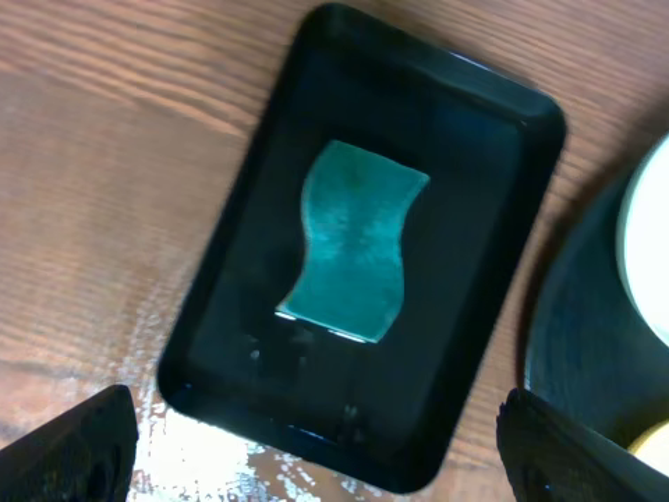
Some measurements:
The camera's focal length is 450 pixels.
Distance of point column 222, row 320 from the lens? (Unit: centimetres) 31 cm
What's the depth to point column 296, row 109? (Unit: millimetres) 313 mm
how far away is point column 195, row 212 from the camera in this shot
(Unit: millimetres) 307 mm
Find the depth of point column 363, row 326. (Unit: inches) 11 in
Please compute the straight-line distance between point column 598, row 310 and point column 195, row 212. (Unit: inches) 12 in
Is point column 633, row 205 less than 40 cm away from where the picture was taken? Yes
